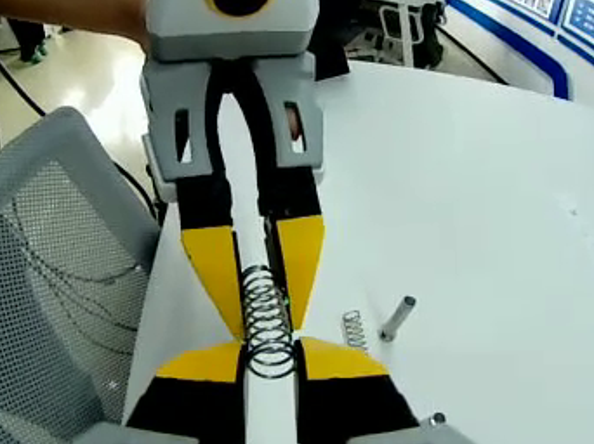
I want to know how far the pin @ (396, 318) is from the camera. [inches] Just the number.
11.4
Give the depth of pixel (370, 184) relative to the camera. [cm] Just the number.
46.5
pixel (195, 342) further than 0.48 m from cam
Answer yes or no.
no
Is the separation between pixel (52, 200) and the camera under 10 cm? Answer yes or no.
no
